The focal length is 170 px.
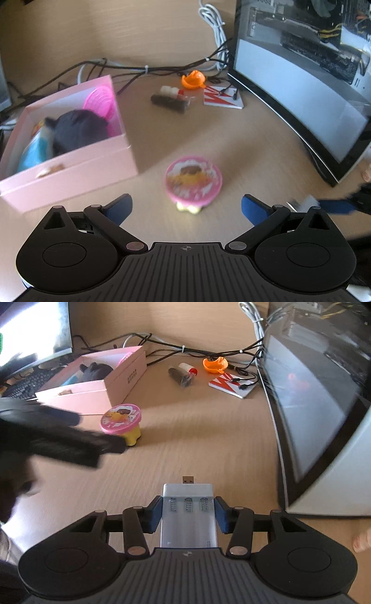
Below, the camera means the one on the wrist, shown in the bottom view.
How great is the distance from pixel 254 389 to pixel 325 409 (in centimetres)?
24.8

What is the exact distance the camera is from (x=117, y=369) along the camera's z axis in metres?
0.255

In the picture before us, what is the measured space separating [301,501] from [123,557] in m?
0.151

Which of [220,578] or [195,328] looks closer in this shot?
[220,578]

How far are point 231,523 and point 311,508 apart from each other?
110mm

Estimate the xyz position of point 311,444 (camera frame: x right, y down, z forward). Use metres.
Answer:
(0.114, -0.014, 0.131)

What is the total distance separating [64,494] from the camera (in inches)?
7.14

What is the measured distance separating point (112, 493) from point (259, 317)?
47.4 centimetres

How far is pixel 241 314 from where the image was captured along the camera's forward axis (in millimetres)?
315

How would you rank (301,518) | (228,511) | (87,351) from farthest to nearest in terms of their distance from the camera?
(87,351) > (301,518) > (228,511)

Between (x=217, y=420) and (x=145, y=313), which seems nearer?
(x=217, y=420)

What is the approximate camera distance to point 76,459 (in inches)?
3.74

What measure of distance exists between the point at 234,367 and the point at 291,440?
11.42 inches

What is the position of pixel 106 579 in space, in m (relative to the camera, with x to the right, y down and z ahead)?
(-0.025, 0.037, 0.040)

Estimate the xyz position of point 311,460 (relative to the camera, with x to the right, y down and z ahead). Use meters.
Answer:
(0.107, 0.001, 0.124)

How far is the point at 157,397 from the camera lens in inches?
12.07

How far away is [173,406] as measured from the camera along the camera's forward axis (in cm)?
28.7

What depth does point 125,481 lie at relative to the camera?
0.197 m

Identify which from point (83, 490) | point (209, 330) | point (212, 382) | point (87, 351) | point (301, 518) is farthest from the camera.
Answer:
point (87, 351)

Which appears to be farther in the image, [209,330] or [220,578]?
[209,330]

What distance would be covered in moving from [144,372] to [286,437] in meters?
0.349

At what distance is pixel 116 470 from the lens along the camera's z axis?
0.207 m

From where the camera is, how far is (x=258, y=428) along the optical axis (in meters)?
0.255
